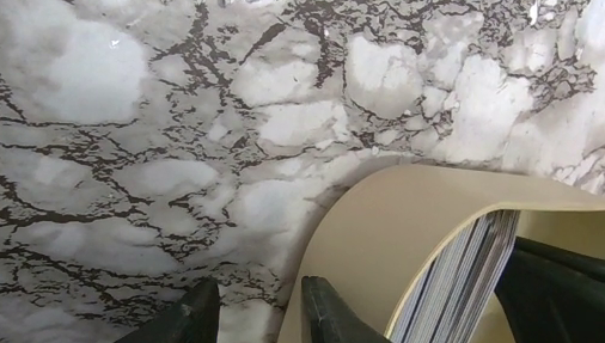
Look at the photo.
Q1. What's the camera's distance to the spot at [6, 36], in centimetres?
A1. 9.4

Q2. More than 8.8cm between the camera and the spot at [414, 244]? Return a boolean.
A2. true

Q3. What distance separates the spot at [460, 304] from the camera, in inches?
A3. 7.6

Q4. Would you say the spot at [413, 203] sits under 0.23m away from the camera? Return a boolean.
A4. true

